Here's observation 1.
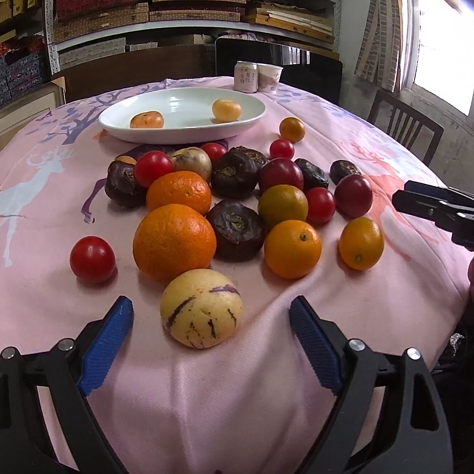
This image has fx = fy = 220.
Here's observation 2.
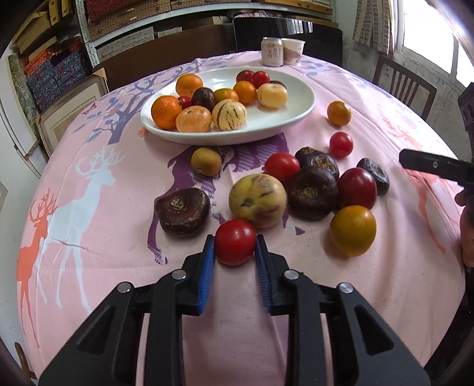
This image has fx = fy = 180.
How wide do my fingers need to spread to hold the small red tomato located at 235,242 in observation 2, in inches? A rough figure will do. 1
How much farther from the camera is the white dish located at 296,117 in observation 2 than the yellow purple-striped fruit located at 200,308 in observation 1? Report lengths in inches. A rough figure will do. 3
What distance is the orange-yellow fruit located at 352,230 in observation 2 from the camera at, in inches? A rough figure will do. 4
